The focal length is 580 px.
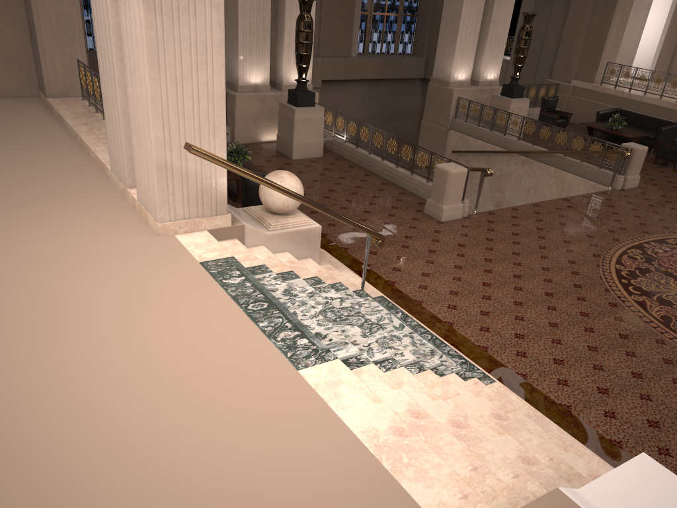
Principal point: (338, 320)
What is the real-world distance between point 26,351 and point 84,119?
592cm

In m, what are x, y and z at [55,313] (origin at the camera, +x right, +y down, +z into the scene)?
(-2.08, -0.06, 4.27)

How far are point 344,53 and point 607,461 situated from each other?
734 inches

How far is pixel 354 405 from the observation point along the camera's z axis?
3.66 metres

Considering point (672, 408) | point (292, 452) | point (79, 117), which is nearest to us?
point (292, 452)

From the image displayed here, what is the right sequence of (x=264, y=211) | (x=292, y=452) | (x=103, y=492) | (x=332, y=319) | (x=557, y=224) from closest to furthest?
(x=103, y=492), (x=292, y=452), (x=332, y=319), (x=264, y=211), (x=557, y=224)

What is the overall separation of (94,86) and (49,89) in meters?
1.36

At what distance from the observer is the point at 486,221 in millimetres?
9456

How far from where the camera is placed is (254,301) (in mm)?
4656

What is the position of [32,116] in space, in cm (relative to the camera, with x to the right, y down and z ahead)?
(-469, -313, 893)

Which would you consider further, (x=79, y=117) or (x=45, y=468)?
(x=79, y=117)

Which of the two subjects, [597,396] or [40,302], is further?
[597,396]

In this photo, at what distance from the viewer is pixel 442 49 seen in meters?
14.7

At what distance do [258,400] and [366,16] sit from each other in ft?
67.2

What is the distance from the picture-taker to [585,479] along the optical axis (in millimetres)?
3999

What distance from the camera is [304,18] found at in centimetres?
1054

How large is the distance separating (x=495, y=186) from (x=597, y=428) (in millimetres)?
10046

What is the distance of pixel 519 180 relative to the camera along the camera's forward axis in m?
13.5

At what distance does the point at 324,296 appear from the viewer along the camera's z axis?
18.5 feet

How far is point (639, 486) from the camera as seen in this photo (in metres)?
3.47

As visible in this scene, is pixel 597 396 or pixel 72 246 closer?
pixel 72 246

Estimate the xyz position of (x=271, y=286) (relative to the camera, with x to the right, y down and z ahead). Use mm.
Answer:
(-599, -311, 5202)

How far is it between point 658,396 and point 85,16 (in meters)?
17.2
